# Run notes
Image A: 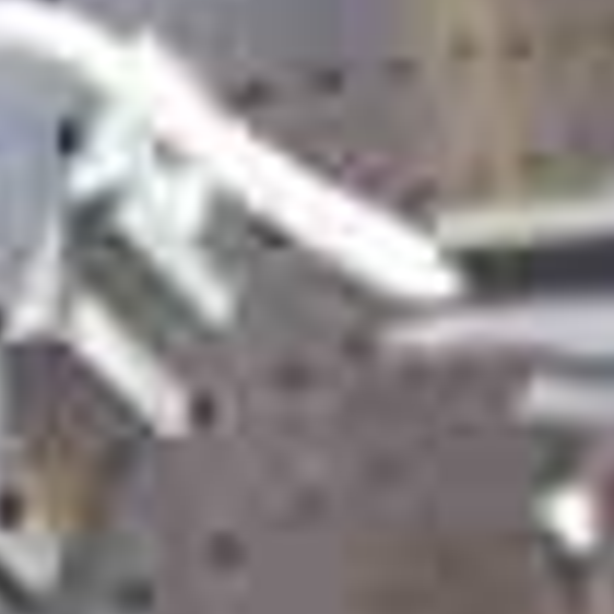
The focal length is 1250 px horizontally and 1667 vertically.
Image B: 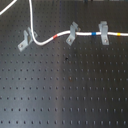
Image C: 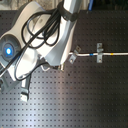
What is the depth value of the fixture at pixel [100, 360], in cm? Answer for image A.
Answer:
22.2
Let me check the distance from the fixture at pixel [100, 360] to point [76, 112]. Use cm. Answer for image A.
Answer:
5.0
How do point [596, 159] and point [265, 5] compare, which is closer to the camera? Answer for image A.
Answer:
point [265, 5]
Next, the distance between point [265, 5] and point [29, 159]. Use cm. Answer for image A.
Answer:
6.9
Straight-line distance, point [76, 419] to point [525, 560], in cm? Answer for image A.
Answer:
15.2
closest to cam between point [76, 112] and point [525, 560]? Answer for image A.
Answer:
point [76, 112]
